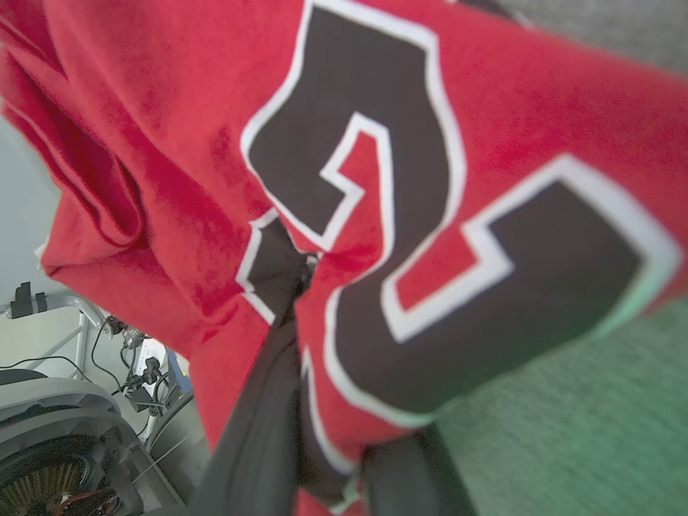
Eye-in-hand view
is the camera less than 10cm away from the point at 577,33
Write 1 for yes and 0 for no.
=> 1
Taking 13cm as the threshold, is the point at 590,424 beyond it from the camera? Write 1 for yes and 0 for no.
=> 0
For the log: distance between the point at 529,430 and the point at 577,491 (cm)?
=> The Euclidean distance from the point at 529,430 to the point at 577,491 measures 1.7cm.
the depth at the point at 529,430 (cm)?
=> The point at 529,430 sits 8.1cm from the camera.
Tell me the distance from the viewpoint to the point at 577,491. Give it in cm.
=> Measured from the camera, the point at 577,491 is 7.9cm away.
